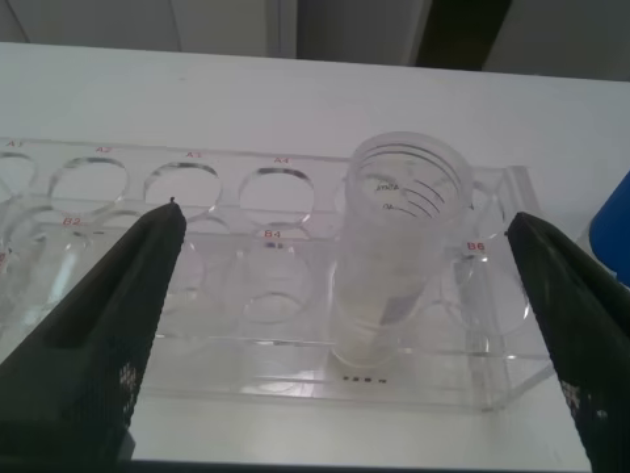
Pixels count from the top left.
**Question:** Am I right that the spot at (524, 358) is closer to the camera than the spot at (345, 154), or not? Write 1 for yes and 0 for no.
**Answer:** 1

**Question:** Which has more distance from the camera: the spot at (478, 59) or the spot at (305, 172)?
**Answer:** the spot at (478, 59)

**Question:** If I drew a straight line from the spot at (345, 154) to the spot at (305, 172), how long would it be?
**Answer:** 4.3 centimetres

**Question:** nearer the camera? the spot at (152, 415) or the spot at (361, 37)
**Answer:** the spot at (152, 415)

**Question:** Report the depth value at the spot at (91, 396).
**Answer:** 7.0 centimetres

